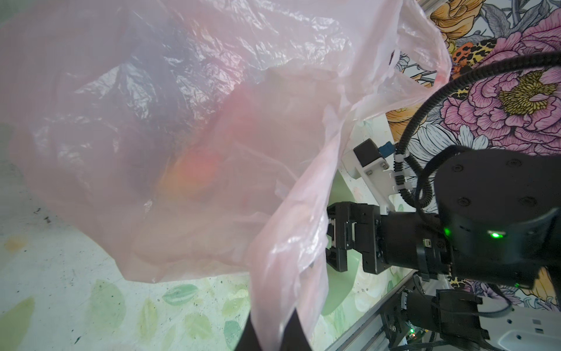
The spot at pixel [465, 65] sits 0.59 m from the camera.
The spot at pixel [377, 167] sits 0.25 m from the camera.
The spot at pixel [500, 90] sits 0.54 m from the camera.
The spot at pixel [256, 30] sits 0.17 m from the camera.
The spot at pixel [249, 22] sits 0.16 m from the camera.
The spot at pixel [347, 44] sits 0.16 m from the camera.
